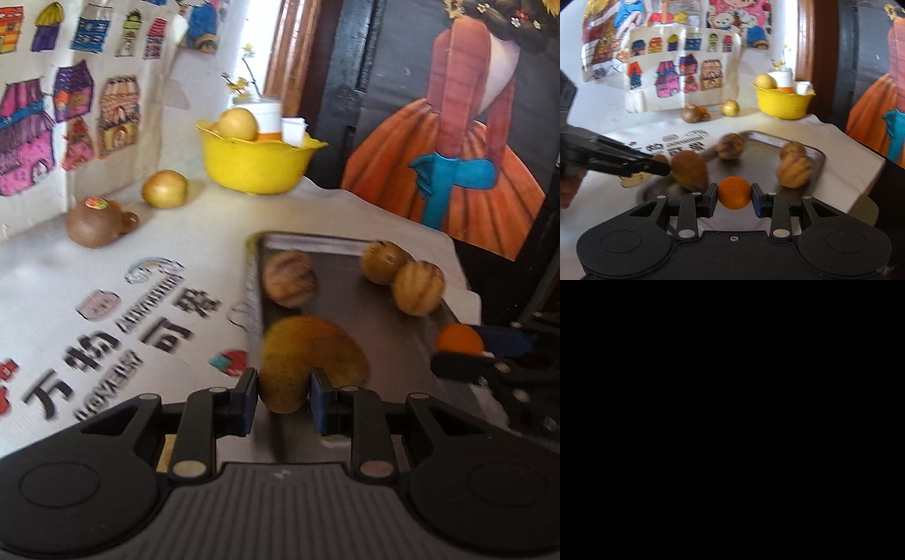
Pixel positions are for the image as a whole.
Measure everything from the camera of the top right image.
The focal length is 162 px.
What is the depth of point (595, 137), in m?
0.14
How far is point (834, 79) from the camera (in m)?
0.58
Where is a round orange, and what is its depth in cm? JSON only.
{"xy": [734, 192], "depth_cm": 12.6}
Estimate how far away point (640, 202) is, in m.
0.18
